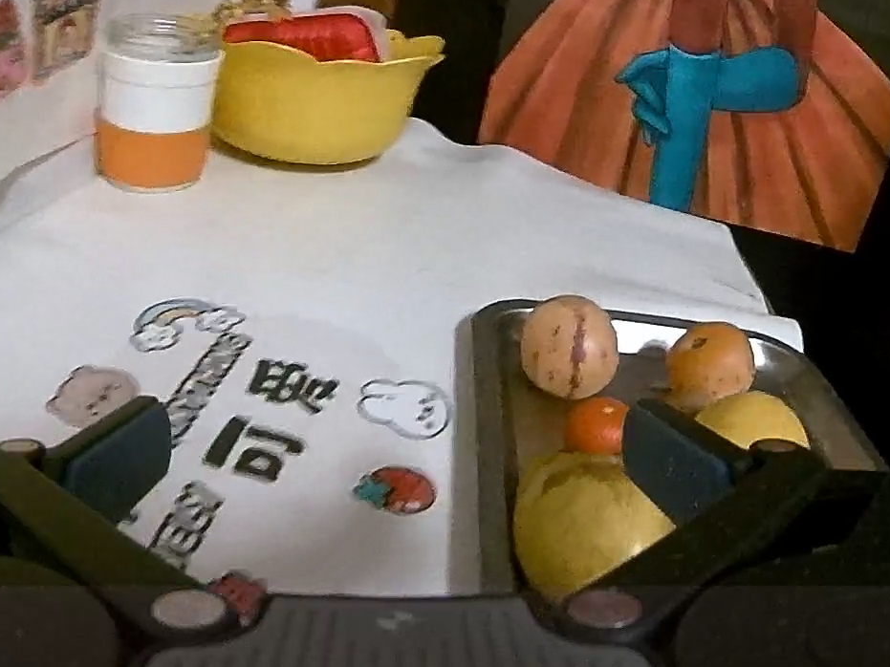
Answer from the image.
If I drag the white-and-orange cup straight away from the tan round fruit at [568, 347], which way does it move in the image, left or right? left
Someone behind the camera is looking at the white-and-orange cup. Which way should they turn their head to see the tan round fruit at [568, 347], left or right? right
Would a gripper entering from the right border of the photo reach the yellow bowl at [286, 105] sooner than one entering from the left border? no
